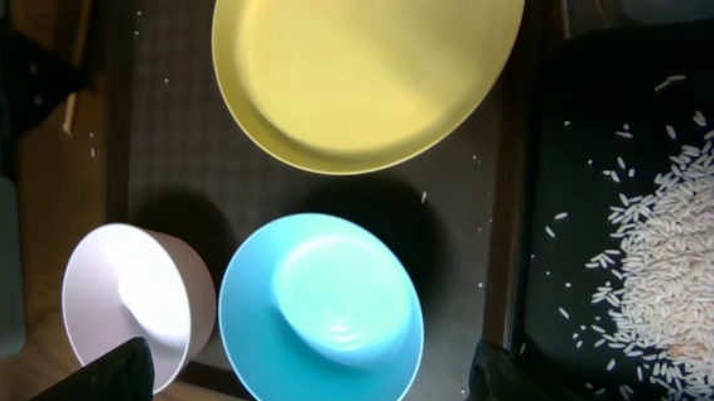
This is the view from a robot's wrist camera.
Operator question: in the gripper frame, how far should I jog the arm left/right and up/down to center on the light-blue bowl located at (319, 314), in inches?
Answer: right: 0.3 / down: 3.7
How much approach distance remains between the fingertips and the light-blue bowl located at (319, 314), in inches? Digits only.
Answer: 5.9
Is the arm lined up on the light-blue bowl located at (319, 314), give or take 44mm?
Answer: Nope.
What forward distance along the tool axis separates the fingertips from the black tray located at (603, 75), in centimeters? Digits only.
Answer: 15.0
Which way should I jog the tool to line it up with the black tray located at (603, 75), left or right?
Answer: right
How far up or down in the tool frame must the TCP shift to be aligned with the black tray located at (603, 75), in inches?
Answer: up: 2.2
